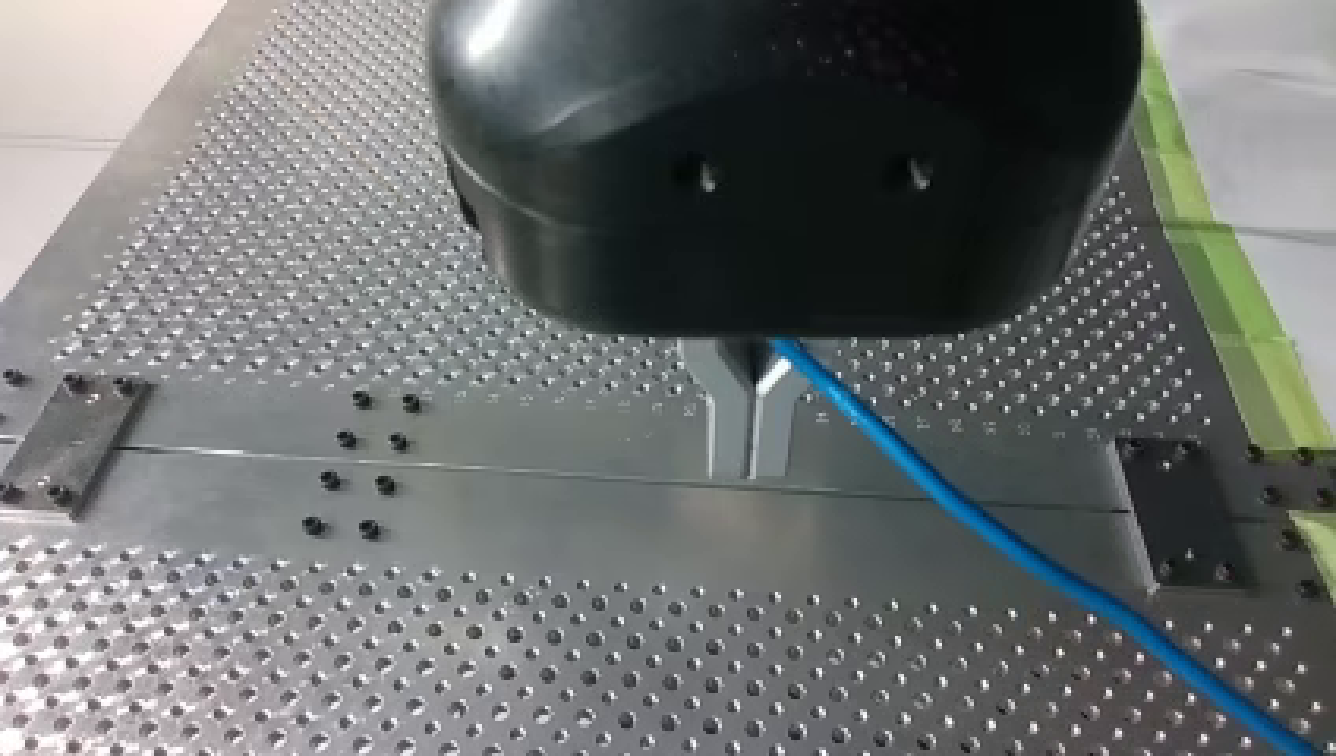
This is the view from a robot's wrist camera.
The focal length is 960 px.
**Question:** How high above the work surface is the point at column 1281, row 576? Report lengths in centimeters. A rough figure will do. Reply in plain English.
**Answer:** It's 0 cm up.

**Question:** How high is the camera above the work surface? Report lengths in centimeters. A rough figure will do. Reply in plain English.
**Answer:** It's 44 cm up.

